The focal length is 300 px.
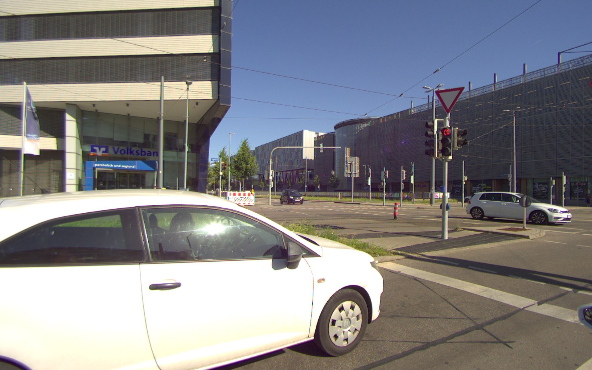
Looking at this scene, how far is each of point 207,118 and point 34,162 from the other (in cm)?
1666

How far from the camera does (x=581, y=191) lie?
164ft

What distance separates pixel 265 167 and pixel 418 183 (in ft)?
199

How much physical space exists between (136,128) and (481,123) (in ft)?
214

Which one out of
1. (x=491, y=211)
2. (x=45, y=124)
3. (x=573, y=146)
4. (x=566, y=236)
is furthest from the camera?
(x=573, y=146)

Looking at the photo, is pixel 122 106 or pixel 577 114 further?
pixel 577 114

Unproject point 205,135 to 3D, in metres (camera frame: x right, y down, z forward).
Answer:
(-9.56, -5.14, 31.16)

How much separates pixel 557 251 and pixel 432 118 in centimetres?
444

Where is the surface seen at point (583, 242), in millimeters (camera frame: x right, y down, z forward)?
(7957, 1476, 8461)

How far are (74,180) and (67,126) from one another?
4.59 meters

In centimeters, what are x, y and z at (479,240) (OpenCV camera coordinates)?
(505, 143, 847)

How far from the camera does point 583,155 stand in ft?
162

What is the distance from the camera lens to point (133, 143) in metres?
30.8

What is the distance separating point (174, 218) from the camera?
269 centimetres

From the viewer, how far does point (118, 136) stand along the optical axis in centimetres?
3045

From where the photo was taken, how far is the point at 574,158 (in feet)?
165

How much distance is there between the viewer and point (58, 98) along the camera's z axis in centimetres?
2582

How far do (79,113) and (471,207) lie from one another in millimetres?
33208

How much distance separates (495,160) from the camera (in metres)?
61.0

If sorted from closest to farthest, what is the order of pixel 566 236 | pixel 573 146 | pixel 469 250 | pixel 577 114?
1. pixel 469 250
2. pixel 566 236
3. pixel 573 146
4. pixel 577 114

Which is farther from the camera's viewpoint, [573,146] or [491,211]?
[573,146]

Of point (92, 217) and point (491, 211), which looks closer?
point (92, 217)

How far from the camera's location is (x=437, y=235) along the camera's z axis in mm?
9050
